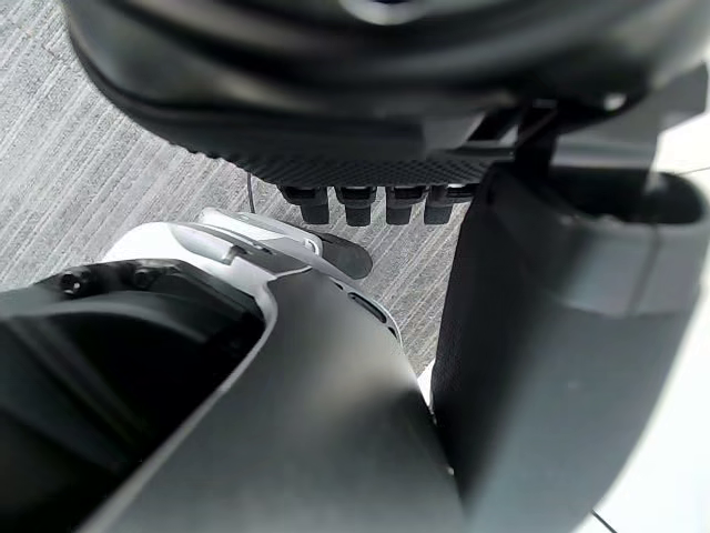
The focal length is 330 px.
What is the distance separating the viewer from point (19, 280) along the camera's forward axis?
0.55 metres

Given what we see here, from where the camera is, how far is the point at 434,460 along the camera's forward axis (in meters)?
0.08

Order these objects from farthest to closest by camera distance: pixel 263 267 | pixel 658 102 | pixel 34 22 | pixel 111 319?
pixel 34 22 > pixel 263 267 > pixel 111 319 > pixel 658 102

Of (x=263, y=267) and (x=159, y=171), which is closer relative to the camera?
(x=263, y=267)

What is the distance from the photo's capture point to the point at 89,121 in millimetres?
533

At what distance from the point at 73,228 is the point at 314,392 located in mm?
693

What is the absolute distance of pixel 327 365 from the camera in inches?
3.31

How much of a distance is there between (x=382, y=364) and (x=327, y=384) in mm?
25

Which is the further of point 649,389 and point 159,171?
point 159,171

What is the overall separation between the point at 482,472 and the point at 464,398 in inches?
0.58

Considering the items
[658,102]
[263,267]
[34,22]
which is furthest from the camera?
[34,22]

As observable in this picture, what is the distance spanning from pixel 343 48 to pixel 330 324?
0.247ft

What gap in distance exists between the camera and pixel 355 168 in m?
0.07

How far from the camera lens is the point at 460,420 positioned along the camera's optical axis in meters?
0.07

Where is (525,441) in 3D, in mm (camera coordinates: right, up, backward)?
(27, -28, -59)

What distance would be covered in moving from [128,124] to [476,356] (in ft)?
2.28

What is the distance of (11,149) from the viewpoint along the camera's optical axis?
520 mm

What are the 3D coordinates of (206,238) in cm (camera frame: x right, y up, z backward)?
(-8.3, 2.3, -16.7)

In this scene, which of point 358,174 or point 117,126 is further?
point 117,126

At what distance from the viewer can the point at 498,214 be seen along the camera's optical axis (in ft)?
0.18

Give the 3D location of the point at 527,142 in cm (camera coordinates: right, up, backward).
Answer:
(2.5, 2.3, -5.4)

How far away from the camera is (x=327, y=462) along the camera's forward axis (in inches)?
2.44

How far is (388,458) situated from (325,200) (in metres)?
0.09
